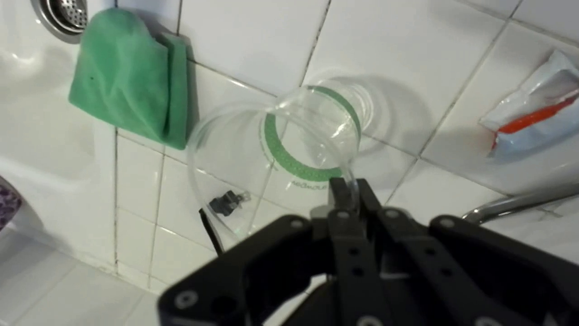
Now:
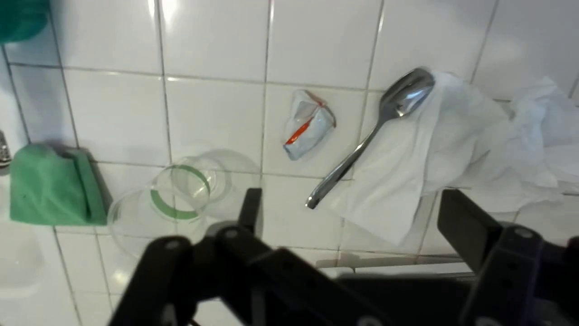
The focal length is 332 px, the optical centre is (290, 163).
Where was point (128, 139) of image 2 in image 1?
[251, 44]
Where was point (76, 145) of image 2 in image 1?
[175, 29]
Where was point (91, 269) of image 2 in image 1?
[144, 191]
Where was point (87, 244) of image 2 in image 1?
[149, 162]
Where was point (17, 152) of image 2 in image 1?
[97, 15]
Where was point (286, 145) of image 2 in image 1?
[498, 132]
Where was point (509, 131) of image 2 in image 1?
out of view
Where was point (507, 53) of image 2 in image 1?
out of view
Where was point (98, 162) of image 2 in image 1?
[198, 64]
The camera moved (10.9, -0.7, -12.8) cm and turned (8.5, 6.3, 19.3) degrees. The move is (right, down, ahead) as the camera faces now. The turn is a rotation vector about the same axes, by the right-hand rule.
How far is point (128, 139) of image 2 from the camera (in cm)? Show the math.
Same point in image 1: (251, 44)
Lens distortion: small
Corrected for the turn = (251, 44) rotated by (-8.5, -6.3, -19.3) degrees = (187, 119)
Shift in x = 187 - 128 = 59 px
Pixels from centre = 187 - 290 = -103 px
Depth = (focal length * move right - pixels from centre * move ahead) / shift = (332 * 10.9 - (-103) * (-12.8)) / 59 = (3618.8 - 1318.4) / 59 = 2300.4 / 59 = 39.0 cm
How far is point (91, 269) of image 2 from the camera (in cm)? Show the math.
Same point in image 1: (144, 191)
Lens distortion: small
Corrected for the turn = (144, 191) rotated by (-8.5, -6.3, -19.3) degrees = (121, 302)
Shift in y = 302 - 269 = 33 px
Pixels from centre = 302 - 163 = 139 px
Depth = (focal length * move down - pixels from centre * move ahead) / shift = (332 * (-0.7) - 139 * (-12.8)) / 33 = (-232.4 - (-1779.2)) / 33 = 1546.8 / 33 = 46.9 cm
